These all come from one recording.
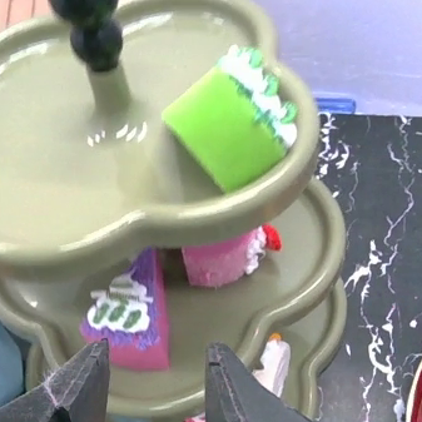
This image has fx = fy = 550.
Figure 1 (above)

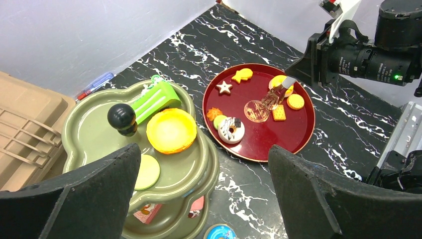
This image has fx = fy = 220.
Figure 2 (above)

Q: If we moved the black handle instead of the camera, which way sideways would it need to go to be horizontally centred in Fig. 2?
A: right
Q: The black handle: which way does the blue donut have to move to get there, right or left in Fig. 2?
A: left
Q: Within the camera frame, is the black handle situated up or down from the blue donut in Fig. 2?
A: up
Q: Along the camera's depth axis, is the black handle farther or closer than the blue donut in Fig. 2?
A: closer
